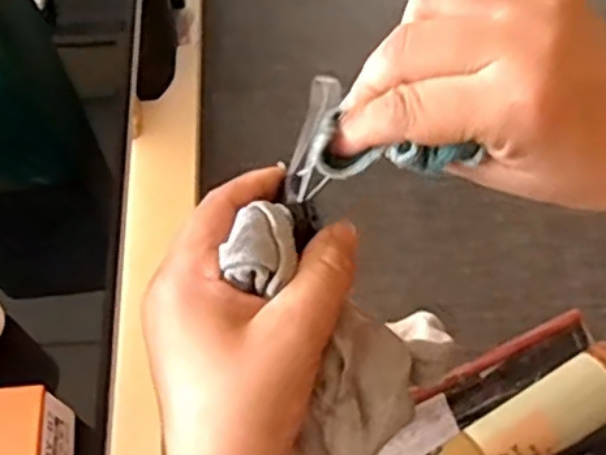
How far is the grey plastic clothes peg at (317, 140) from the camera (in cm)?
30.1
